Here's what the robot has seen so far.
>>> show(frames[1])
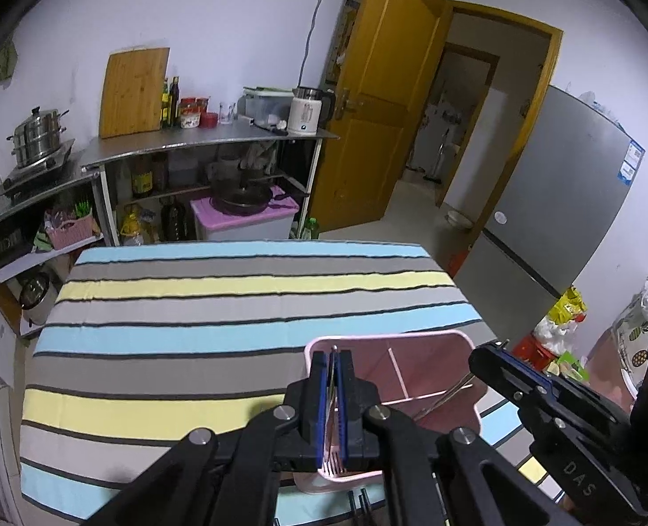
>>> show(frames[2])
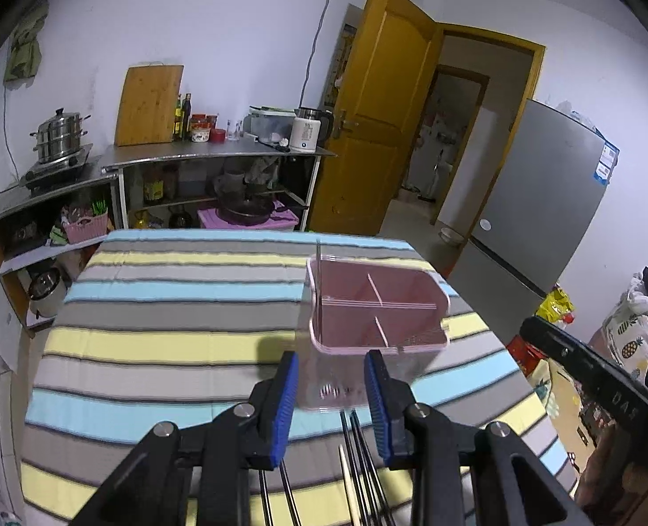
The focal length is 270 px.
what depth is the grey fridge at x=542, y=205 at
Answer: 86.8 centimeters
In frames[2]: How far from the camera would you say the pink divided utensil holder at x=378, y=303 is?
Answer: 26.3 centimeters
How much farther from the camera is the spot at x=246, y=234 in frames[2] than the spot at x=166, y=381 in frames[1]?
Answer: 32.7 centimeters
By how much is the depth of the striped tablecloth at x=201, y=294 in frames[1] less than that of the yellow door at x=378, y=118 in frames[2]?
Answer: 124.0 centimeters
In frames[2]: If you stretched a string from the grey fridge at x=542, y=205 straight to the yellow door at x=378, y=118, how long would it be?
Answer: 116.6 centimeters
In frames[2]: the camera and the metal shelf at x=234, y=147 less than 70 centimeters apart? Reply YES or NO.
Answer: NO
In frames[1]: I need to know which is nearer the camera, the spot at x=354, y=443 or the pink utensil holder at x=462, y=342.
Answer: The spot at x=354, y=443
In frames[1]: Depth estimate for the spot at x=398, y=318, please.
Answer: 40.2 centimeters
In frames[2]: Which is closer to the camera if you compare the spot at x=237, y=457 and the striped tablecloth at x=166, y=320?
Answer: The spot at x=237, y=457
